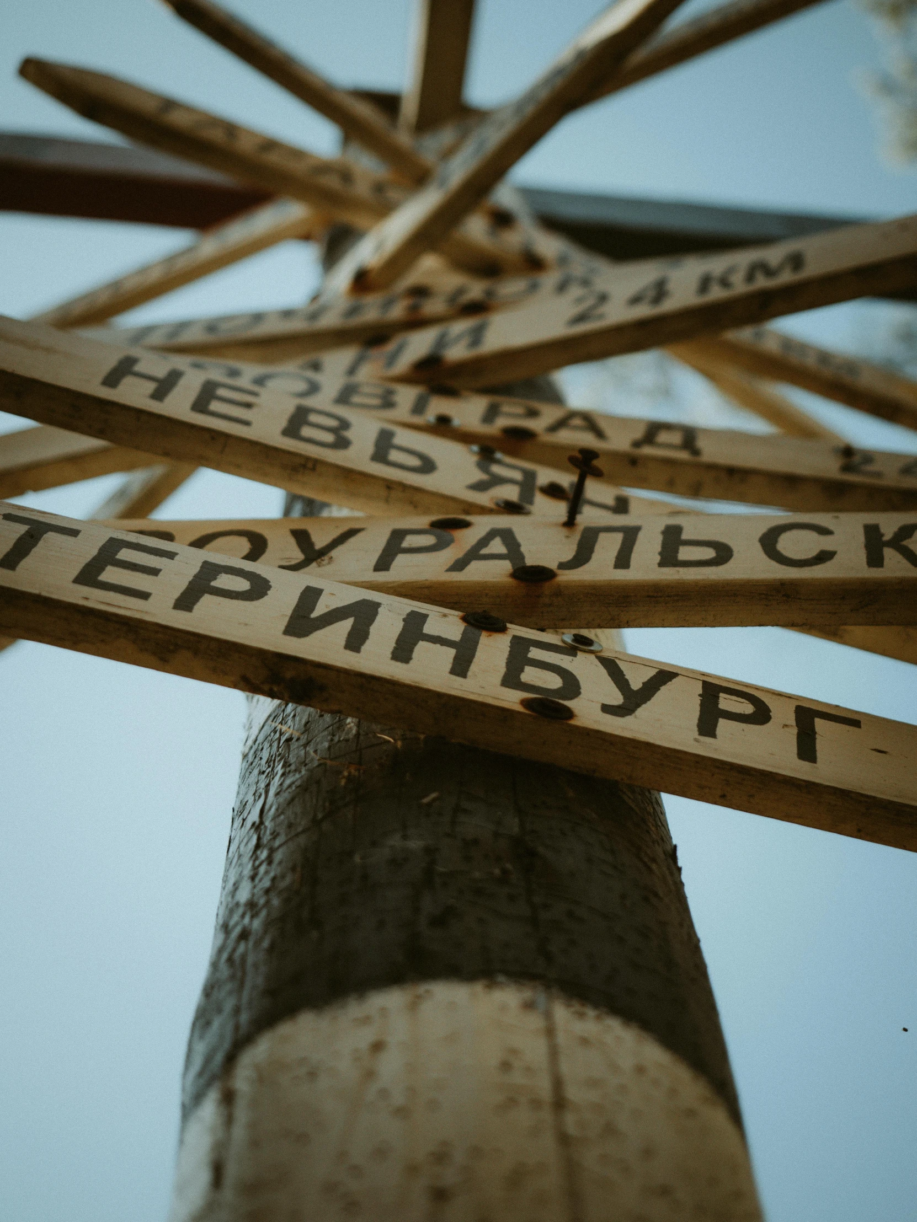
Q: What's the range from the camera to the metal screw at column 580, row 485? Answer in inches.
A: 28.2
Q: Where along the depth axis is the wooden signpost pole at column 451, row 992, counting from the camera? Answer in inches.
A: 20.1
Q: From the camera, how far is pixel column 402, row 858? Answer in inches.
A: 21.8
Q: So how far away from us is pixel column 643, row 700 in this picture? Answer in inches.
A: 24.3
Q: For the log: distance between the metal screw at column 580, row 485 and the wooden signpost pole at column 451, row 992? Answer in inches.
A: 11.5
